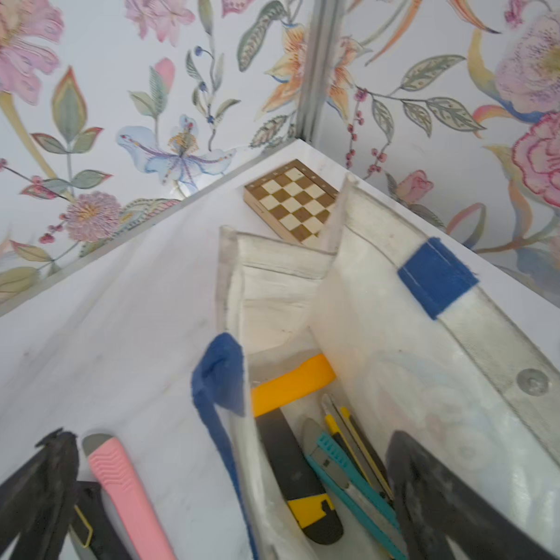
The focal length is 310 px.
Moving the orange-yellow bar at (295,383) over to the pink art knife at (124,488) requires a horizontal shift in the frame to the left.
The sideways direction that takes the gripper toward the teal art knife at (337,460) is right.
